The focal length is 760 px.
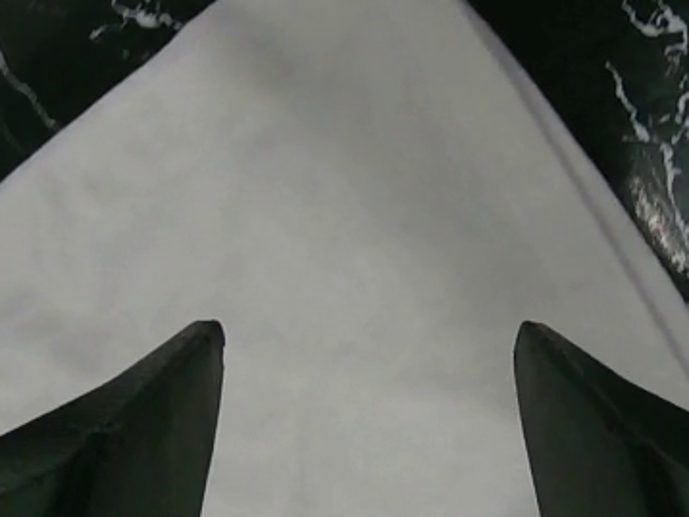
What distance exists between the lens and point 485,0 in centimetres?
20.7

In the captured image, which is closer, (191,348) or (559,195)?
(191,348)

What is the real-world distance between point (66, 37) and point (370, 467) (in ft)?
0.594

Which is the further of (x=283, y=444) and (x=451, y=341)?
(x=283, y=444)

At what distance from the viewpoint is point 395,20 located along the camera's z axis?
0.213 m

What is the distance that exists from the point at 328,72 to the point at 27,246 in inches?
5.07

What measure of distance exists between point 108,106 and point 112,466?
177mm

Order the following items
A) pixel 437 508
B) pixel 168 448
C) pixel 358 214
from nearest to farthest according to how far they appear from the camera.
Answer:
pixel 168 448
pixel 358 214
pixel 437 508

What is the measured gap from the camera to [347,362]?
26.3cm

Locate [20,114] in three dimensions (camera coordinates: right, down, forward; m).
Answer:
(-0.109, -0.049, 0.256)

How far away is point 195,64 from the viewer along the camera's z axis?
0.232 m

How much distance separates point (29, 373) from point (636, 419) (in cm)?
25.9

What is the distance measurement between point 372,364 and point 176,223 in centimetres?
8.2

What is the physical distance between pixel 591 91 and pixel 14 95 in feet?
0.608

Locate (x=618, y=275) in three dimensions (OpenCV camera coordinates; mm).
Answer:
(85, 5, 229)

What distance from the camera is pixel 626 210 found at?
22.1cm

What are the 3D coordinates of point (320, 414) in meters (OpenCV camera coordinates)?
(-0.008, 0.056, 0.274)

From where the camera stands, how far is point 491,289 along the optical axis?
0.788 ft

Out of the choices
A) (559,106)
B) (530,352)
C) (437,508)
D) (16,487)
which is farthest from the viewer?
(437,508)

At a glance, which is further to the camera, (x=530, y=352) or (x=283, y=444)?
(x=283, y=444)

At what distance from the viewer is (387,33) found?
21.5 cm

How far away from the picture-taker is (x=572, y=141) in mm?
217

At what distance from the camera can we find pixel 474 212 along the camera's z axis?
0.758 feet
